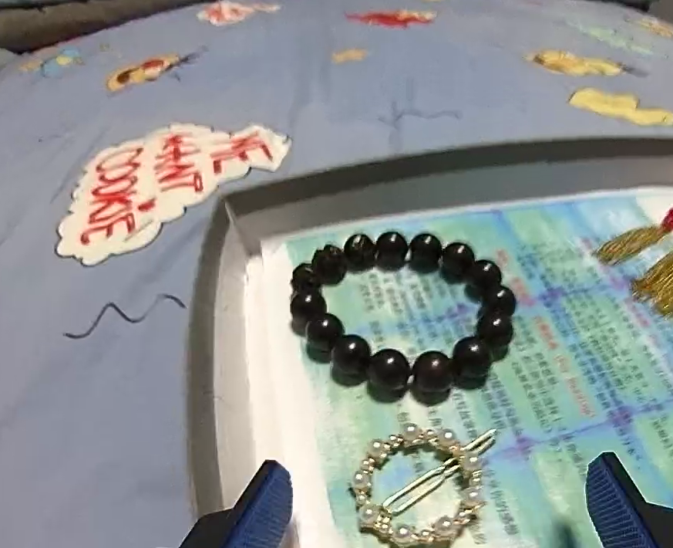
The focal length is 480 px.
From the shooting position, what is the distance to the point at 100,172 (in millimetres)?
305

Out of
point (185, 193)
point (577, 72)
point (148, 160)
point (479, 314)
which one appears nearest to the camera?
point (479, 314)

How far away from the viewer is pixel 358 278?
0.656ft

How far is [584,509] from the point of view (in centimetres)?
11.4

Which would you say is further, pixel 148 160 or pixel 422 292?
pixel 148 160

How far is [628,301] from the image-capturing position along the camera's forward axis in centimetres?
17.5

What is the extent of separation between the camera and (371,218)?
0.224 m

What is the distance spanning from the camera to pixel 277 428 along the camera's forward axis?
15.1 centimetres

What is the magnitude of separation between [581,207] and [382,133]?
0.139 m

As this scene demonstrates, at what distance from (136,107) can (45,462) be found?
353 millimetres

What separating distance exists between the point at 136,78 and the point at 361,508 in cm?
53.2

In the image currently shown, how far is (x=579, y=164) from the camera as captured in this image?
0.731ft

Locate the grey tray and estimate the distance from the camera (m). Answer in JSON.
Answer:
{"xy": [210, 328], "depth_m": 0.162}

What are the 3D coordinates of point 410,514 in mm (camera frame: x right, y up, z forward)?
(19, -68, 122)

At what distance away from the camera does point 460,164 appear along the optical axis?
0.712ft

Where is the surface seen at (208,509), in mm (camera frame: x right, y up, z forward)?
(-35, -57, 106)

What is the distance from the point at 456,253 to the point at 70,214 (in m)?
0.235

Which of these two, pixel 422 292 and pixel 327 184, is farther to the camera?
pixel 327 184
